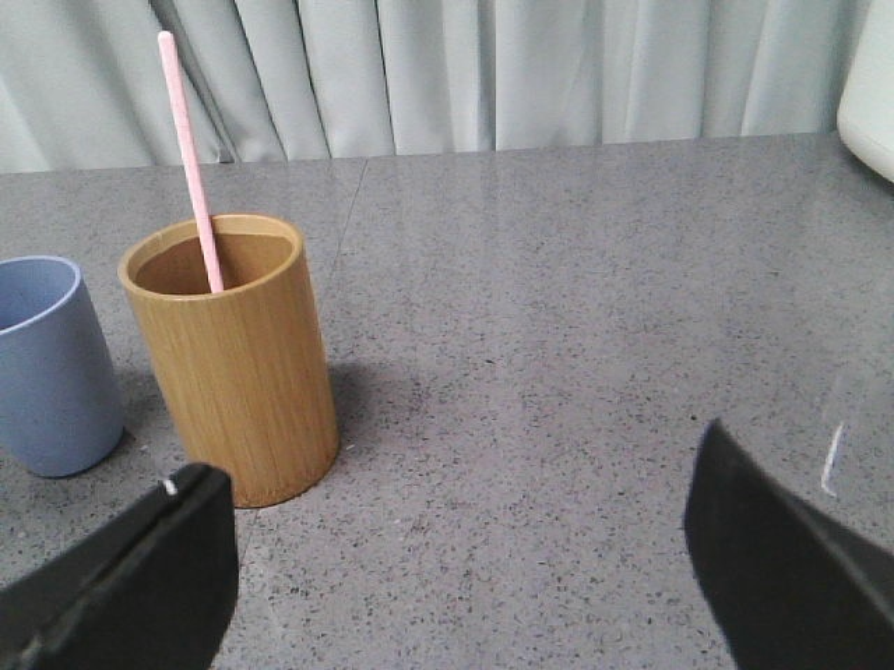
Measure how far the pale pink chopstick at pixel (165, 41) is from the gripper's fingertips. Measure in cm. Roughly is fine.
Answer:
30 centimeters
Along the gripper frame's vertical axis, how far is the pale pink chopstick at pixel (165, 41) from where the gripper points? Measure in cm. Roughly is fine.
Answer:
up by 8 centimeters
